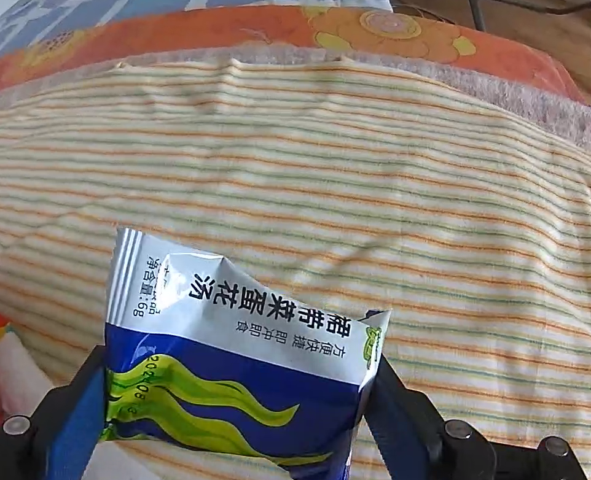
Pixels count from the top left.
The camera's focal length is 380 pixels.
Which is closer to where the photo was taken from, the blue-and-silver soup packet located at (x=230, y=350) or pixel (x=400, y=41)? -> The blue-and-silver soup packet located at (x=230, y=350)
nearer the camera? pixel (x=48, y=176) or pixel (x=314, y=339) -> Pixel (x=314, y=339)
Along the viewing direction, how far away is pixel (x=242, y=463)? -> Approx. 5.2 inches
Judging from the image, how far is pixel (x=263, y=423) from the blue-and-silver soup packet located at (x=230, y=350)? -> Approx. 0.9 inches
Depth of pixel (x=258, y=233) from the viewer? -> Approx. 7.2 inches
